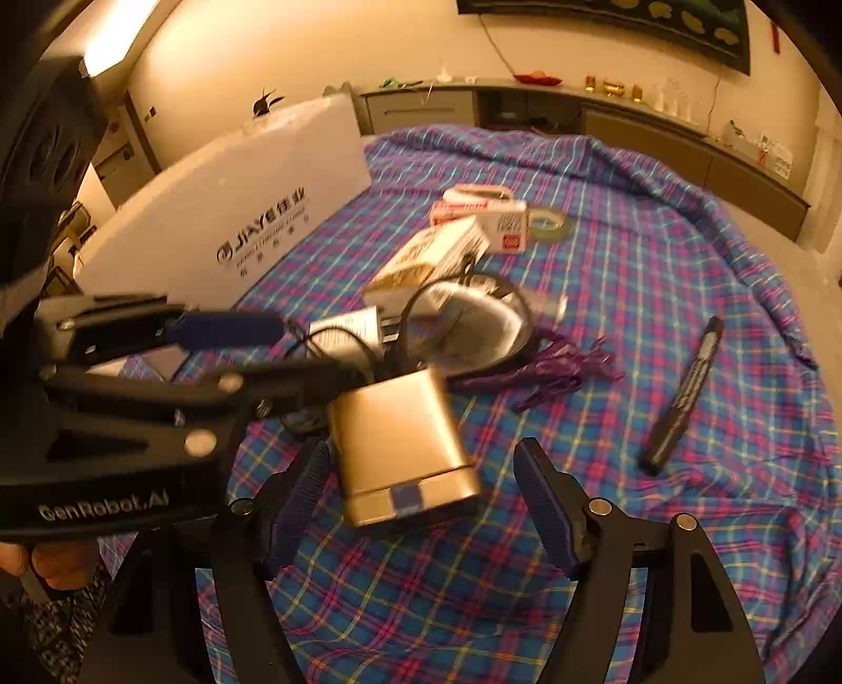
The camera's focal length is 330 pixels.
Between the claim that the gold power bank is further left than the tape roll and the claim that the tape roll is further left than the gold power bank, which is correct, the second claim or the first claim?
the first claim
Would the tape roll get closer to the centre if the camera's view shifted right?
yes
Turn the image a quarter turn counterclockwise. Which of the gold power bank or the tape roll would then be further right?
the gold power bank
